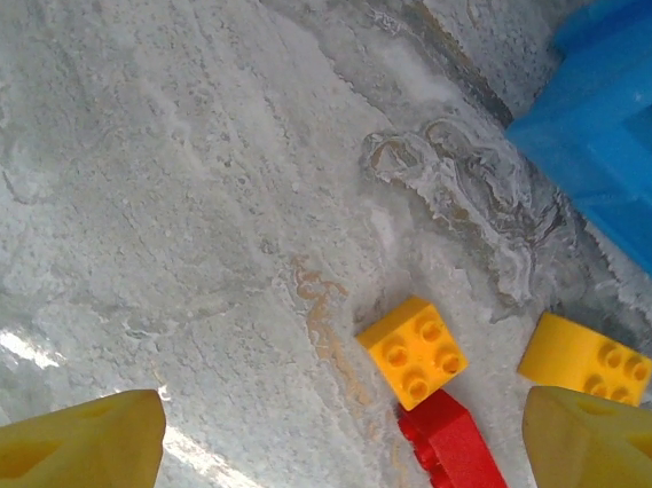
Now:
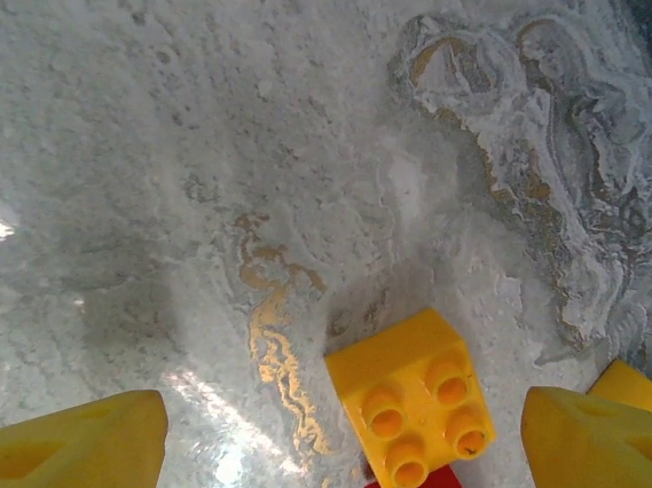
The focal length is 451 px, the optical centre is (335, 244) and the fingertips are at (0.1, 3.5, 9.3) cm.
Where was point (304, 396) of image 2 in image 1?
[347, 365]
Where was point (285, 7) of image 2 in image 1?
[299, 144]
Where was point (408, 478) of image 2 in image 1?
[418, 394]
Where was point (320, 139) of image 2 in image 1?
[329, 208]
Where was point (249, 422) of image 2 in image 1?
[316, 387]
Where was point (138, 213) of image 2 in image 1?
[237, 266]
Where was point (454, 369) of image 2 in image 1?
[431, 321]
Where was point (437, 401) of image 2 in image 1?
[425, 342]
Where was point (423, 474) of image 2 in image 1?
[426, 389]
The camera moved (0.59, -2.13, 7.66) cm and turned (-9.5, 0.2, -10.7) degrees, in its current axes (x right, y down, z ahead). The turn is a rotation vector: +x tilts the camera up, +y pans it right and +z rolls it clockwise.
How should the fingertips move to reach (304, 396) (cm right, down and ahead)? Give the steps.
Match in image 1: (347, 365)
Lens distortion: small
Corrected for the turn = (347, 365) rotated by (9.5, -0.2, 10.7) degrees = (330, 288)
Parallax in y = 288 − 396 = -108 px
Pixels from centre = 288 − 244 = 44 px
Depth = (focal length × move down − pixels from centre × move ahead) / parallax = (451 × (-2.13) − 44 × 7.66) / (-108) = (-960.63 − 337.04) / (-108) = -1297.67 / (-108) = 12.0 cm
Right of the camera = (x − centre x) × depth / focal length = (304 − 335) × 12.0 / 451 = -0.8 cm
Down from the camera = (y − centre y) × depth / focal length = (396 − 244) × 12.0 / 451 = 4.0 cm
Offset = (right, down, depth) − fingertips = (-0.8, 4.0, 12.0) − (0.1, 3.5, 9.3) = (-0.9, 0.5, 2.7) cm
Between the fingers? no
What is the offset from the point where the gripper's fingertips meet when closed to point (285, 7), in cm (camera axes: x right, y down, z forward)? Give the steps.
Match in image 1: (299, 144)
Lens distortion: small
Corrected for the turn = (299, 144) rotated by (9.5, -0.2, 10.7) degrees = (323, 57)
Parallax in y = 57 − 7 = 50 px
Pixels from centre = 57 − 244 = -187 px
Depth = (focal length × move down − pixels from centre × move ahead) / parallax = (451 × (-2.13) − (-187) × 7.66) / 50 = (-960.63 − (-1432.42)) / 50 = 471.79 / 50 = 9.4 cm
Right of the camera = (x − centre x) × depth / focal length = (285 − 335) × 9.4 / 451 = -1.0 cm
Down from the camera = (y − centre y) × depth / focal length = (7 − 244) × 9.4 / 451 = -4.9 cm
Offset = (right, down, depth) − fingertips = (-1.0, -4.9, 9.4) − (0.1, 3.5, 9.3) = (-1.1, -8.4, 0.1) cm
Between the fingers? no
